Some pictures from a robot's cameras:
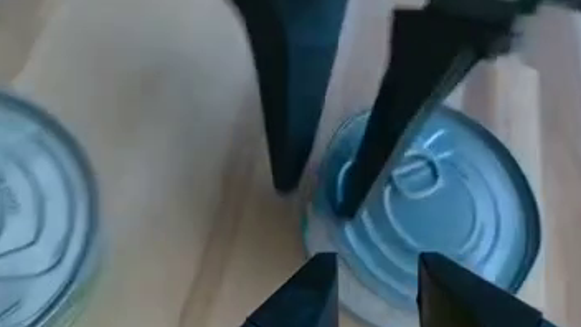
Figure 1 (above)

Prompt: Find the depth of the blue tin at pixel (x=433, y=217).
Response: 194 mm

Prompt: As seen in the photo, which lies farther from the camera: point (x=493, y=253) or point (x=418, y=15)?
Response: point (x=493, y=253)

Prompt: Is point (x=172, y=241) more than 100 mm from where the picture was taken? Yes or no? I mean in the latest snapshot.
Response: yes

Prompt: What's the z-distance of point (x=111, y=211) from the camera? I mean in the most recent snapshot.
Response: 189 mm

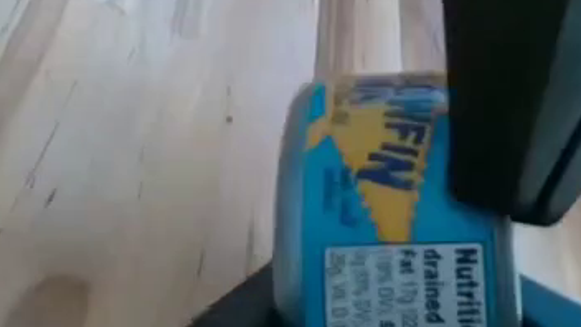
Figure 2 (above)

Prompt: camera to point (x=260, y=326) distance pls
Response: 75 mm

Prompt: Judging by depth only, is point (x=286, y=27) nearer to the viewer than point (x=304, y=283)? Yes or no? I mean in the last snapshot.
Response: no

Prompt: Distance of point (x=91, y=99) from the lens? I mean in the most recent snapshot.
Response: 164 mm

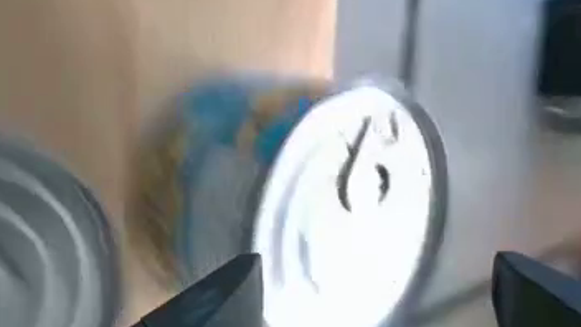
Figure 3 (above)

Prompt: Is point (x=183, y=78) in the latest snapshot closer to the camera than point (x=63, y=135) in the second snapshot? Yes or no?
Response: no

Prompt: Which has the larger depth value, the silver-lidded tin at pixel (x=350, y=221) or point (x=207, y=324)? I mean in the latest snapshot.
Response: the silver-lidded tin at pixel (x=350, y=221)

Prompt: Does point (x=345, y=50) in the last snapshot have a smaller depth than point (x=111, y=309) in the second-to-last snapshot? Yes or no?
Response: no

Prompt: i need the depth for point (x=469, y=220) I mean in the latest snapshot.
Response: 2211 mm

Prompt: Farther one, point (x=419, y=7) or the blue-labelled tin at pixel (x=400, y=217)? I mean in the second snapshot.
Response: point (x=419, y=7)

